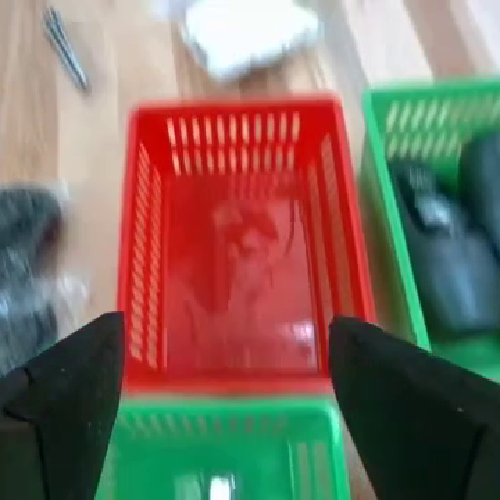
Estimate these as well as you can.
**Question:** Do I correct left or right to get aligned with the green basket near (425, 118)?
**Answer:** The green basket near (425, 118)? right.

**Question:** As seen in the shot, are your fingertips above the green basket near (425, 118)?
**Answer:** No.

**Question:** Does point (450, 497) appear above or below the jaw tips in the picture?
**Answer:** In the picture, point (450, 497) is below the jaw tips.

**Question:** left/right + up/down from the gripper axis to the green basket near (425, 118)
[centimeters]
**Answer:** It's 12.4 cm to the right and 3.7 cm up.

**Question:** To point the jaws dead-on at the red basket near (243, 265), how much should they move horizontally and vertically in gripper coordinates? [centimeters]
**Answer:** The in-plane displacement from the gripper axis to the red basket near (243, 265) amounts to 2.5 cm to the right and 4.5 cm down.

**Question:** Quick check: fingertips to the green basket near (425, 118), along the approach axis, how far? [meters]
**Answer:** Approx. 0.165 m.

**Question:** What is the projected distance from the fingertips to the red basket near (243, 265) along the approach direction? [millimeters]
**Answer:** Approximately 151 mm.

